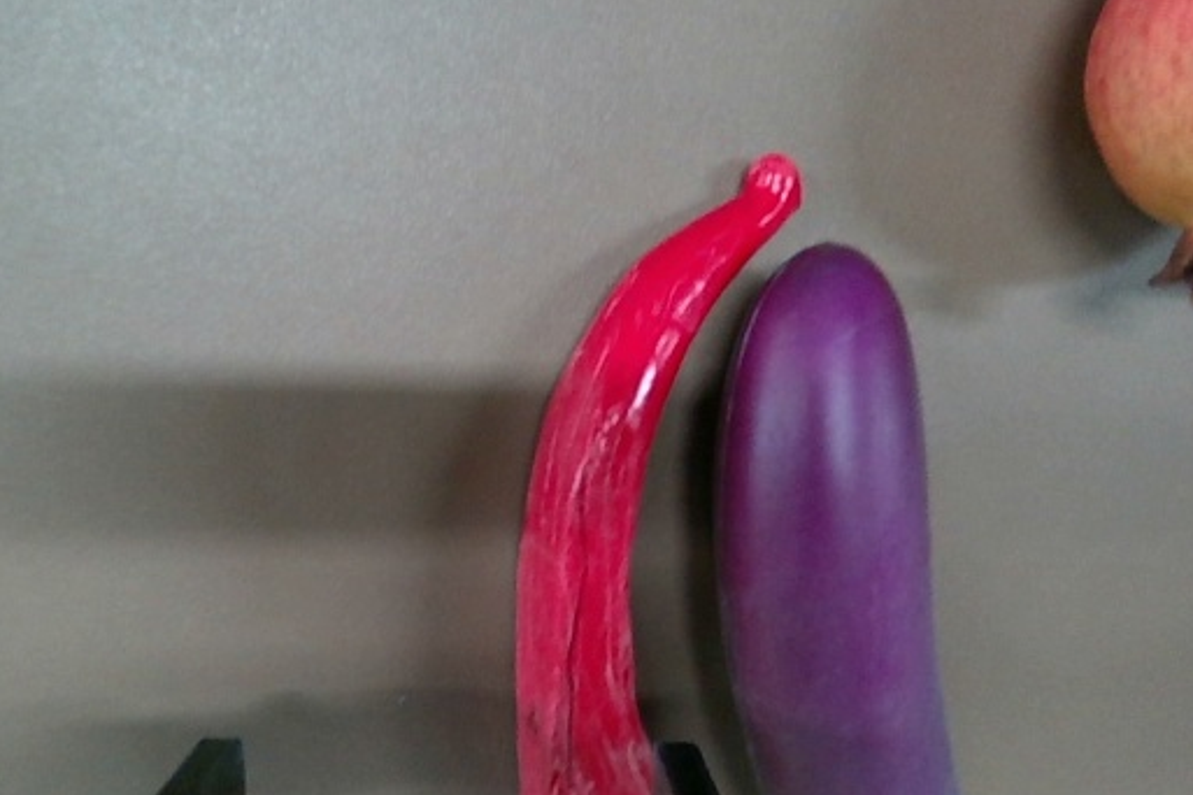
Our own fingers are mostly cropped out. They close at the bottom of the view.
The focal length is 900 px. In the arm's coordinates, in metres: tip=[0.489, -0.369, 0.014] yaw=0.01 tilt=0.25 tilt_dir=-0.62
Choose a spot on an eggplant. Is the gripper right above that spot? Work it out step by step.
Eggplant: pixel (833, 570)
Where the gripper would land: (435, 725)
Gap right in the image ≈ 0.068 m
Gap up in the image ≈ 0.038 m
Image right, in the arm's axes = (cos(yaw), sin(yaw)) = (cos(0.01), sin(0.01)) = (1.000, 0.010)
Image up, in the arm's axes = (-sin(yaw), cos(yaw)) = (-0.010, 1.000)
Move = gap right · image right + gap up · image up = 0.068 · (1.000, 0.010) + 0.038 · (-0.010, 1.000) = (0.068, 0.039) m
New position = tip + move = (0.489, -0.369) + (0.068, 0.039) = (0.557, -0.330) m
Distance to move = √(0.068² + 0.039²) = 0.078 m
Lined up (within 0.02 m)? 0.078 ≥ 0.02, so no
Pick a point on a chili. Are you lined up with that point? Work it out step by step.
Chili: pixel (608, 570)
Where the gripper would land: (435, 725)
Gap right in the image ≈ 0.031 m
Gap up in the image ≈ 0.037 m
Image right, in the arm's axes = (cos(yaw), sin(yaw)) = (cos(0.01), sin(0.01)) = (1.000, 0.010)
Image up, in the arm's axes = (-sin(yaw), cos(yaw)) = (-0.010, 1.000)
Move = gap right · image right + gap up · image up = 0.031 · (1.000, 0.010) + 0.037 · (-0.010, 1.000) = (0.031, 0.037) m
New position = tip + move = (0.489, -0.369) + (0.031, 0.037) = (0.520, -0.332) m
Distance to move = √(0.031² + 0.037²) = 0.048 m
Lined up (within 0.02 m)? 0.048 ≥ 0.02, so no
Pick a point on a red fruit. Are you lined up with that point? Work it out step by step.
Red fruit: pixel (1170, 68)
Where the gripper would land: (435, 725)
Gap right in the image ≈ 0.127 m
Gap up in the image ≈ 0.122 m
Image right, in the arm's axes = (cos(yaw), sin(yaw)) = (cos(0.01), sin(0.01)) = (1.000, 0.010)
Image up, in the arm's axes = (-sin(yaw), cos(yaw)) = (-0.010, 1.000)
Move = gap right · image right + gap up · image up = 0.127 · (1.000, 0.010) + 0.122 · (-0.010, 1.000) = (0.126, 0.123) m
New position = tip + move = (0.489, -0.369) + (0.126, 0.123) = (0.615, -0.246) m
Distance to move = √(0.126² + 0.123²) = 0.176 m
Lined up (within 0.02 m)? 0.176 ≥ 0.02, so no
